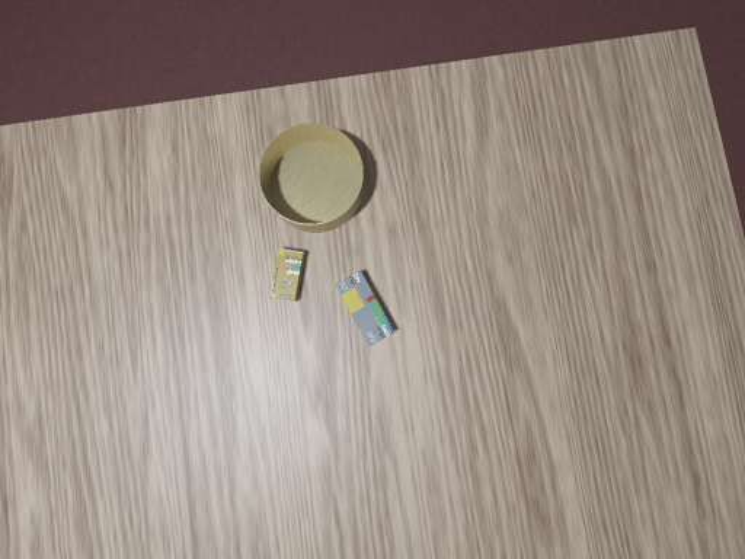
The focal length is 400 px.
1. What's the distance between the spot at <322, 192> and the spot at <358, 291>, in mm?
120
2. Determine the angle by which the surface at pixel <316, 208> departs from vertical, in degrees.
90
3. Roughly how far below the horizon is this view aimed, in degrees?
85
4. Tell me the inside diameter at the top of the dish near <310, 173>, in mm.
106
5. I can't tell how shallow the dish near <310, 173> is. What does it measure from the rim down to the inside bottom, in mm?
39
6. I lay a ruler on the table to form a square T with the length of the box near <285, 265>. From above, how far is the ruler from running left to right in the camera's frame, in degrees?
10
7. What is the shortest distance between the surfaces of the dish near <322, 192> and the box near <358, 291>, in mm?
56
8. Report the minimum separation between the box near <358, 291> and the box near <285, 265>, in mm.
40
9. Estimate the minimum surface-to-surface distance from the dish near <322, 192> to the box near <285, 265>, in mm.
23
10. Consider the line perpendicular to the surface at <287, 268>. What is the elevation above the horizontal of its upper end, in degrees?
90
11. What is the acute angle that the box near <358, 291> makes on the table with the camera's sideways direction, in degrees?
61
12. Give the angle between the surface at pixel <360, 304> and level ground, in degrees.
0
